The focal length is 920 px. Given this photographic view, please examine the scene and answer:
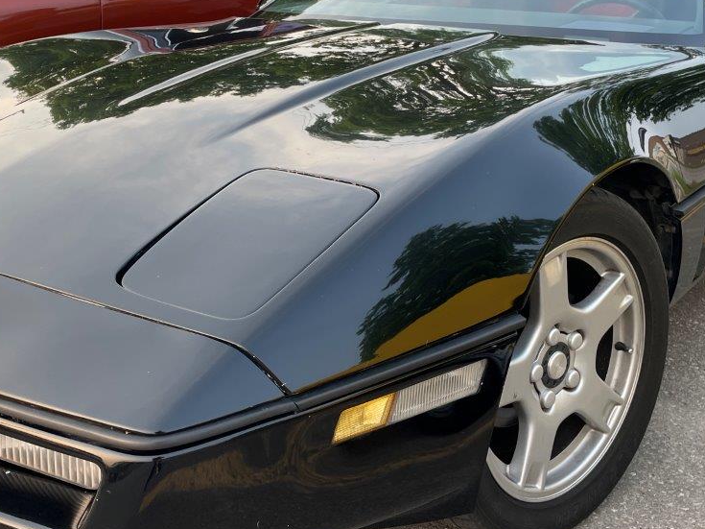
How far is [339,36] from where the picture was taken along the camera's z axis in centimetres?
250

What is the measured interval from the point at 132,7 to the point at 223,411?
329 centimetres

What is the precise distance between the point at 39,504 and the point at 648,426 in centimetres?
159

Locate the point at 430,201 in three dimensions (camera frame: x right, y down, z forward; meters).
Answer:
(0.13, -0.10, 1.51)

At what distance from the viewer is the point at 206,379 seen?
125 centimetres

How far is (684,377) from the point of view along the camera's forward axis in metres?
2.65

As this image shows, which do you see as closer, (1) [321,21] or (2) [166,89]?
(2) [166,89]

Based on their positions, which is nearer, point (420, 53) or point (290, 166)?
point (290, 166)

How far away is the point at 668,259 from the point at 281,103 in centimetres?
100

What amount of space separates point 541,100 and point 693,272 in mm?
751

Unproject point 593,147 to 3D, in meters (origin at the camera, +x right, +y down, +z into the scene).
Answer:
(0.47, -0.23, 1.82)

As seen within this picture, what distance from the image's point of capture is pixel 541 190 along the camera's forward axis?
5.46 ft

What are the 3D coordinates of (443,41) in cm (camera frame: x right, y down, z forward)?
(24, -58, 239)

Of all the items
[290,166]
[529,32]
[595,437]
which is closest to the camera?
[290,166]

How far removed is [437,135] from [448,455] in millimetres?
563

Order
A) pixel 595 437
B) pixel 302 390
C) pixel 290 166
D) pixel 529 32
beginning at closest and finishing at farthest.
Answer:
pixel 302 390 → pixel 290 166 → pixel 595 437 → pixel 529 32

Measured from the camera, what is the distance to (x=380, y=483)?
1439mm

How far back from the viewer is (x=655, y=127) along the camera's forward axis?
2062 millimetres

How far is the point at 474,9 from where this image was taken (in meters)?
2.76

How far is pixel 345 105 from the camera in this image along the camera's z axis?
1.87 meters

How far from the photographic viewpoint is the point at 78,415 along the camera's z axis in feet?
4.00

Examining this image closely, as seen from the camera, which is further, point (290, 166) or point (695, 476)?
point (695, 476)

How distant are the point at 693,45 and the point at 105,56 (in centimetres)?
159
